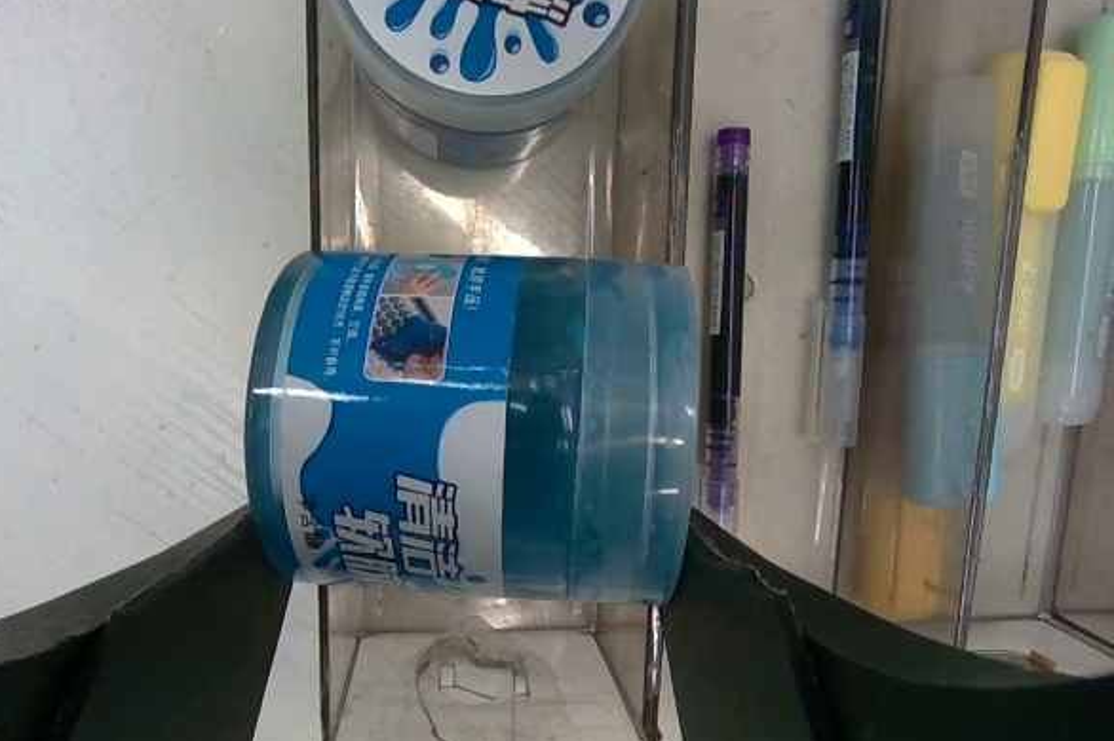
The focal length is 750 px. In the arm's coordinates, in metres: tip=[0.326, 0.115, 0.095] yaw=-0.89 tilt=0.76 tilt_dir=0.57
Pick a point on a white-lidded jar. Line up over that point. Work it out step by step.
White-lidded jar: at (481, 38)
Spot straight below the gripper: (474, 511)
Offset right in the image ~ 0.001 m
Offset up in the image ~ 0.090 m
Image right, in the arm's axes = (cos(yaw), sin(yaw)) = (cos(-0.89), sin(-0.89)) = (0.629, -0.777)
Image up, in the arm's axes = (-sin(yaw), cos(yaw)) = (0.777, 0.629)
Move = offset right * image right + offset up * image up = 0.001 * (0.629, -0.777) + 0.090 * (0.777, 0.629) = (0.071, 0.056) m
New position = tip + move = (0.326, 0.115) + (0.071, 0.056) = (0.397, 0.171) m
Distance to move = sqrt(0.071**2 + 0.056**2) = 0.090 m
Lined up before the move (within 0.02 m)? 0.090 >= 0.02, so no
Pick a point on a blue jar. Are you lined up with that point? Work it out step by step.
Blue jar: at (468, 428)
Spot straight below the gripper: (474, 511)
Offset right in the image ~ -0.003 m
Offset up in the image ~ 0.022 m
Image right, in the arm's axes = (cos(yaw), sin(yaw)) = (cos(-0.89), sin(-0.89)) = (0.629, -0.777)
Image up, in the arm's axes = (-sin(yaw), cos(yaw)) = (0.777, 0.629)
Move = offset right * image right + offset up * image up = -0.003 * (0.629, -0.777) + 0.022 * (0.777, 0.629) = (0.015, 0.016) m
New position = tip + move = (0.326, 0.115) + (0.015, 0.016) = (0.341, 0.131) m
Distance to move = sqrt(0.015**2 + 0.016**2) = 0.022 m
Lined up (within 0.02 m)? 0.022 >= 0.02, so no
